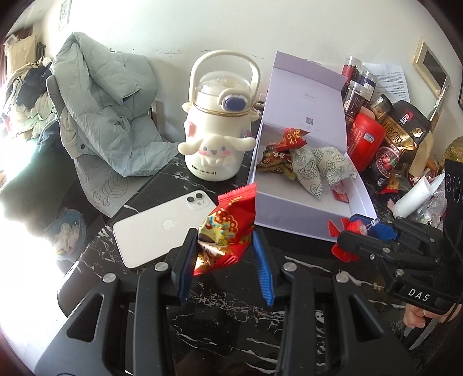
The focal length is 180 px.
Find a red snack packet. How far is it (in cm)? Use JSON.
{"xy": [224, 235], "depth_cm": 11.2}
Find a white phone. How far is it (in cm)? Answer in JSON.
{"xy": [145, 235], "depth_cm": 19.9}
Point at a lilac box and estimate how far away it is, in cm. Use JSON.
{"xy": [304, 92], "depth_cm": 39.9}
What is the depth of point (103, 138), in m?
0.494
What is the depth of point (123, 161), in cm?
59.0
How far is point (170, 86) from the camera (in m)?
0.729
